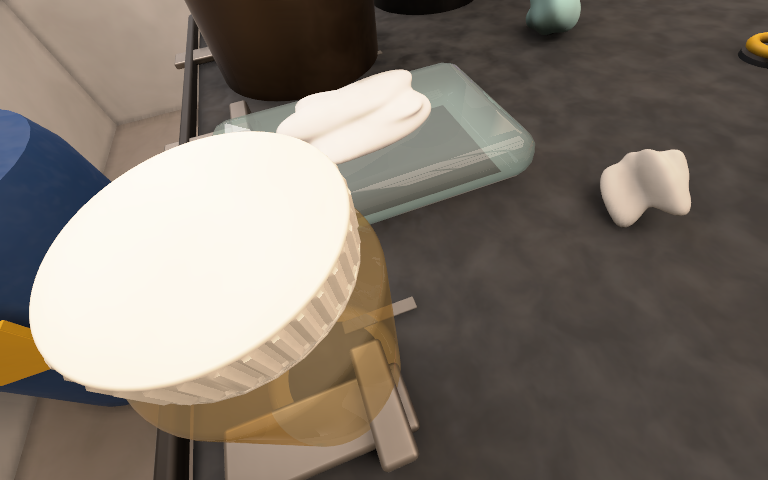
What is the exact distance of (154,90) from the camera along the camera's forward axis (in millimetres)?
1895

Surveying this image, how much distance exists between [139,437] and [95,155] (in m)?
1.571

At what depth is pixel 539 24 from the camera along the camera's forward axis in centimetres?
52.2

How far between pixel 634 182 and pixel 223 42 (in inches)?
22.24

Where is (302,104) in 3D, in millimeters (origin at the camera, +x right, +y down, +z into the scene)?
(-94, -157, 350)

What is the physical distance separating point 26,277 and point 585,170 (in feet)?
3.185

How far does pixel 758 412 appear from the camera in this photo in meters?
0.216

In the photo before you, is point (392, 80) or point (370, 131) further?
point (392, 80)

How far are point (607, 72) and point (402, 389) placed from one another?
0.565 m

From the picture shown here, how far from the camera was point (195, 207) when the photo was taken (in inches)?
3.82

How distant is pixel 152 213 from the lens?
97mm

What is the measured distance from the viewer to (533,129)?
41.3cm

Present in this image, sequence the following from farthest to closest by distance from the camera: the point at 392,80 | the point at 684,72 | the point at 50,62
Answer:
the point at 50,62 → the point at 684,72 → the point at 392,80

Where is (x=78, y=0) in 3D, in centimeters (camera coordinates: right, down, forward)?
(-151.9, -119.1, 150.4)

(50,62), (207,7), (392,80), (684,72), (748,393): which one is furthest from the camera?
(50,62)

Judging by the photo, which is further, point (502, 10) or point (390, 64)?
point (502, 10)

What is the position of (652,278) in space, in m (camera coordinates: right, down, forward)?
(0.248, 0.036, 0.279)

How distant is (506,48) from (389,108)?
371 millimetres

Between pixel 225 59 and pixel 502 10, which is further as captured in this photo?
pixel 502 10

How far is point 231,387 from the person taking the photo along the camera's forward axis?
3.07 inches

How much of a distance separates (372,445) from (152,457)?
109.0 cm

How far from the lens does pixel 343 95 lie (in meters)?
0.327

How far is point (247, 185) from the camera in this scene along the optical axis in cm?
10.1
